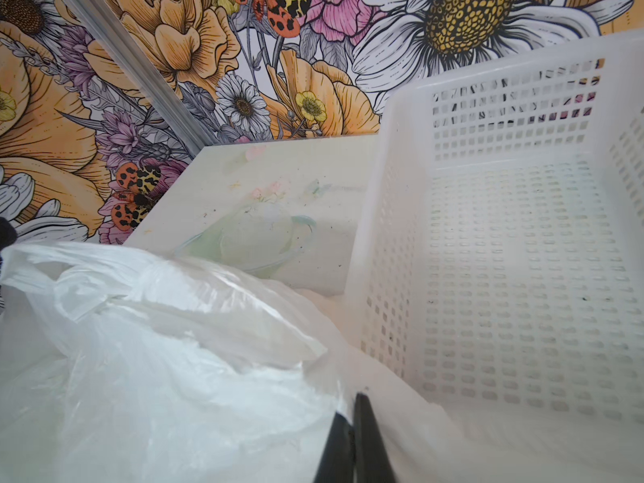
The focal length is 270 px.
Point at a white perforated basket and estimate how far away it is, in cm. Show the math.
Location: (544, 290)
Edge pixels: (546, 48), (546, 453)
Apparent size = 453 - 48 = 405 px
Real size ≈ 34.3 cm
Depth = focal length × real size / apparent size = 270 × 34.3 / 405 = 22.9 cm
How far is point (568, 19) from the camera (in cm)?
30.6
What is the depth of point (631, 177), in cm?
25.8
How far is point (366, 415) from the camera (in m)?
0.081
